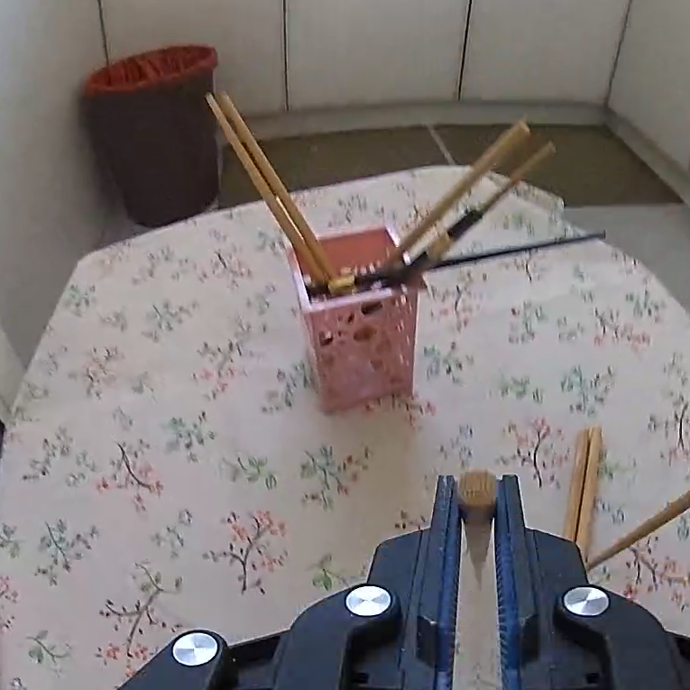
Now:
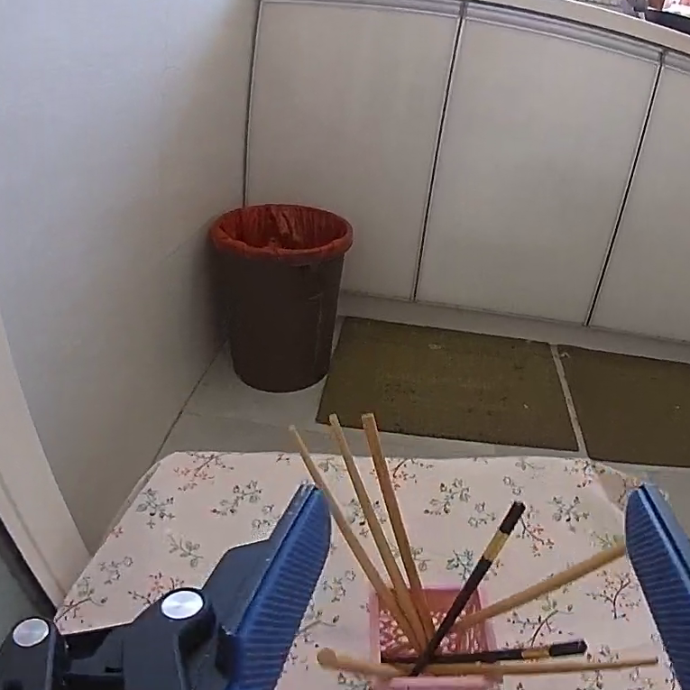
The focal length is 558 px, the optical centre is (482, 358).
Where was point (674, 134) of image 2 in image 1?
out of view
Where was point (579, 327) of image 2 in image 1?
[451, 104]
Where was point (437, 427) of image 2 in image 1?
hidden
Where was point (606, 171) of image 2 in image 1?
out of view
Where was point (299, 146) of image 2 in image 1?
out of view
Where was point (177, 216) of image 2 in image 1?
[49, 81]
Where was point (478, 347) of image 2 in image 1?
[357, 140]
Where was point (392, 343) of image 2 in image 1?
[274, 154]
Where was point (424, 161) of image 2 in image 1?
out of view
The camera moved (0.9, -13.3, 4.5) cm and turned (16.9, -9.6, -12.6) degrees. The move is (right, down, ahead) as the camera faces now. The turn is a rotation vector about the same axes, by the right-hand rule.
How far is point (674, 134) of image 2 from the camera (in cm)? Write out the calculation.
Match in image 1: out of view, so can't triangulate
Depth by eye ≈ 103.0 cm
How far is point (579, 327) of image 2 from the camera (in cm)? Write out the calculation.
Match in image 1: (451, 104)
Lens distortion: too large to triangulate
Depth by eye ≈ 129.6 cm
